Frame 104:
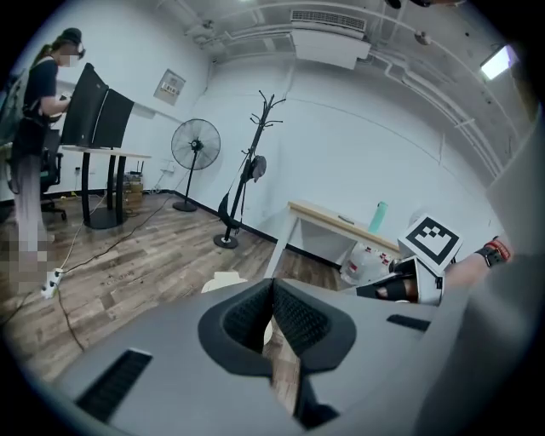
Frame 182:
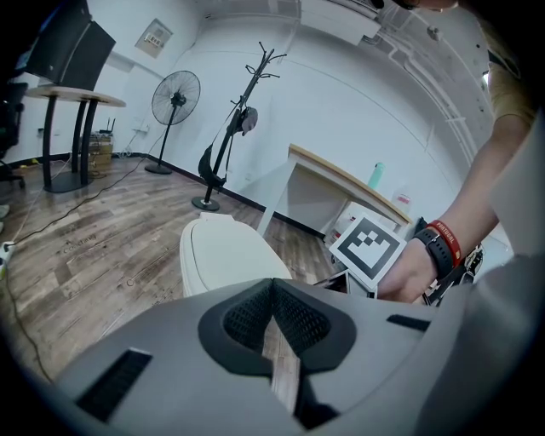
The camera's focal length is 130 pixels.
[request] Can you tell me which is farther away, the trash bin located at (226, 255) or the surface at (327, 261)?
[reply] The surface at (327, 261).
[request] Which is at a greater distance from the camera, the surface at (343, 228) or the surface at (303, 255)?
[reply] The surface at (343, 228).
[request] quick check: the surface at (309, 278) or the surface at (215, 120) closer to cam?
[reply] The surface at (309, 278).
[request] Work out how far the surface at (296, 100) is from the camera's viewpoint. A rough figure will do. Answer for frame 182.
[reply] 1.4 meters.
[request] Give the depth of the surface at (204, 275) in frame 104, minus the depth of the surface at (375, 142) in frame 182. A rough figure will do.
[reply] -0.5 meters.
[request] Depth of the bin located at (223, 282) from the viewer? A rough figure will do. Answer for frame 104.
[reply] 0.5 meters.
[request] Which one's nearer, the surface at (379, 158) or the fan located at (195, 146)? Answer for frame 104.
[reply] The surface at (379, 158).
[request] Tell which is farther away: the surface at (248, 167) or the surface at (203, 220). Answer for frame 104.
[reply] The surface at (203, 220).
